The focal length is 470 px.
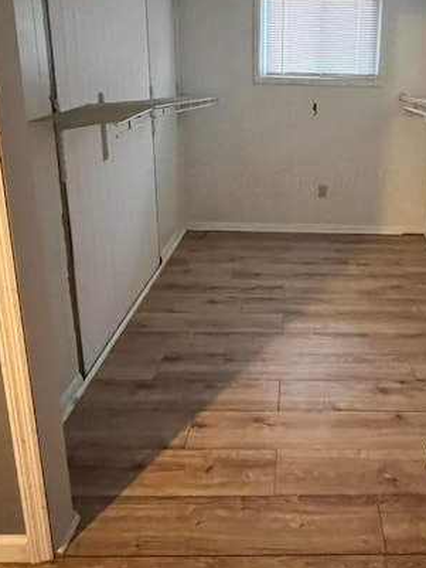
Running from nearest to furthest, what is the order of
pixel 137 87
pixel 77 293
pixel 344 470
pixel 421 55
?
1. pixel 344 470
2. pixel 77 293
3. pixel 137 87
4. pixel 421 55

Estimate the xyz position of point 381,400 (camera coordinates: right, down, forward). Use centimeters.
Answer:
(77, 50, 216)

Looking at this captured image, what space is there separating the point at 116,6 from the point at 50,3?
2.44ft

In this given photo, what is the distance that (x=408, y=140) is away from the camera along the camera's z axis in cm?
369

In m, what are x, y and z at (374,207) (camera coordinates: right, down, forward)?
(1.44, -0.69, 3.98)

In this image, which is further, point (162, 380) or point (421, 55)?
point (421, 55)

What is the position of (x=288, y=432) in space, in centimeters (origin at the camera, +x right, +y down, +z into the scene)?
(33, 57, 205)

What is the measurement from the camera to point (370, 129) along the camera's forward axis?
3701 mm

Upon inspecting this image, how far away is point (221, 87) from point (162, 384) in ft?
8.22

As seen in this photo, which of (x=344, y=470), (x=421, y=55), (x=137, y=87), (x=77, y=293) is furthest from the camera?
(x=421, y=55)

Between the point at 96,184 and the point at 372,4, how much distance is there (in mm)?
2686

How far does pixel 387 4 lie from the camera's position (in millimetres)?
3266

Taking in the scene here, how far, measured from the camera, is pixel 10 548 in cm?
172

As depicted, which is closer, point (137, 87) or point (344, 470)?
point (344, 470)

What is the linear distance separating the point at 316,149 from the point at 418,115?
0.92 m

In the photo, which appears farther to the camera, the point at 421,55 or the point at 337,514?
the point at 421,55

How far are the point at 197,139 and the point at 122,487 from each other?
2831 mm

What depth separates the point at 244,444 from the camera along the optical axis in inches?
79.9

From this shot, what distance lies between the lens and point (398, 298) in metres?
3.00

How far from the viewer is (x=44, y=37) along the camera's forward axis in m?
1.79

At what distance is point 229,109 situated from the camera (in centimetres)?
385

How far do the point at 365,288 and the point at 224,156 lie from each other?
5.64 feet

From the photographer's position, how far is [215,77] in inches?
147
